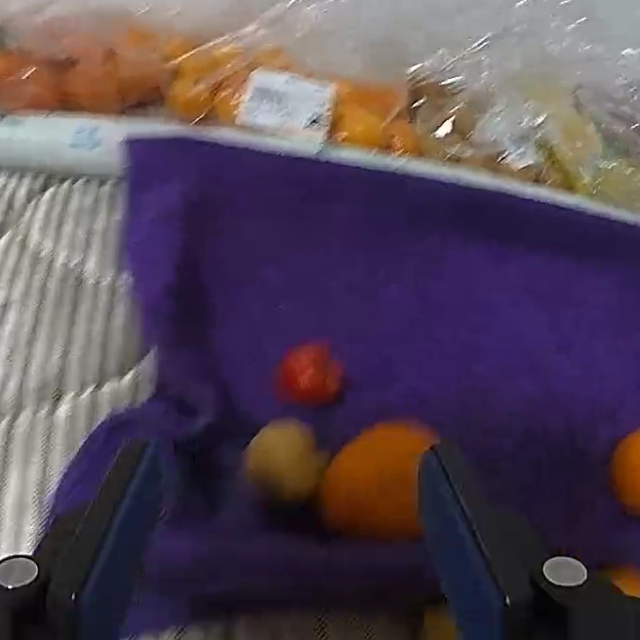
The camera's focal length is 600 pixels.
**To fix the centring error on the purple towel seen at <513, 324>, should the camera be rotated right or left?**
right

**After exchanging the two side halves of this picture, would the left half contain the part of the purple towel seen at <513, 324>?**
yes

